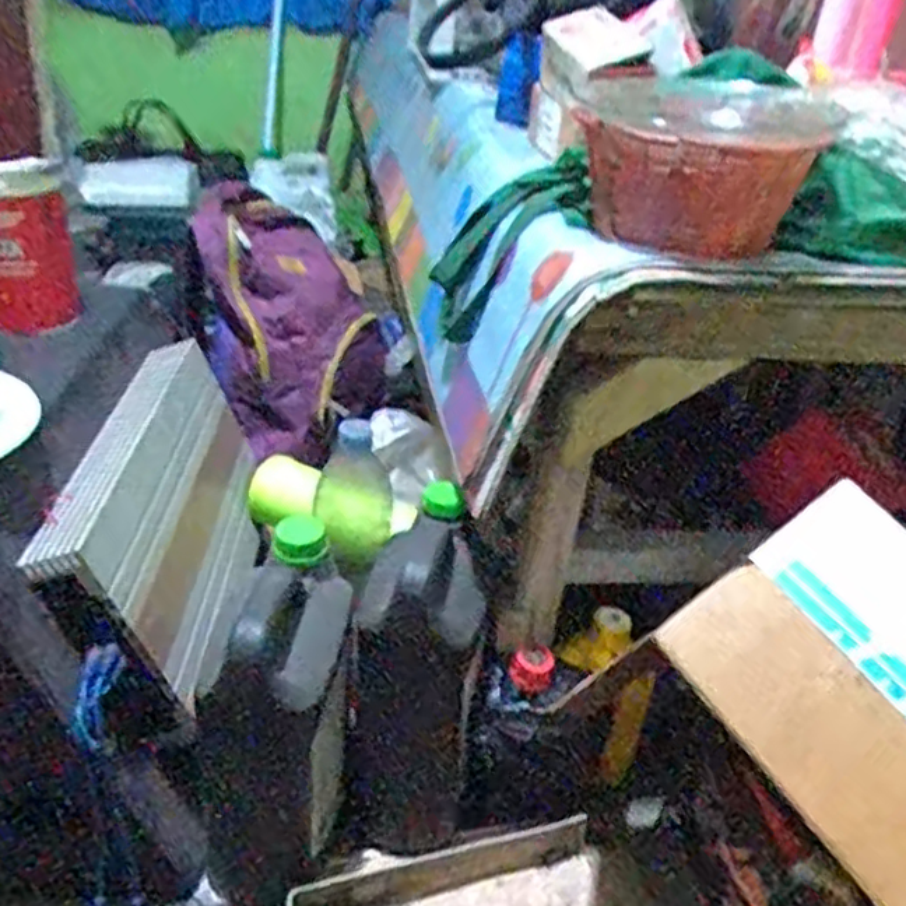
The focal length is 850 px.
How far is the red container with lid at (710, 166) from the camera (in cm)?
69.9
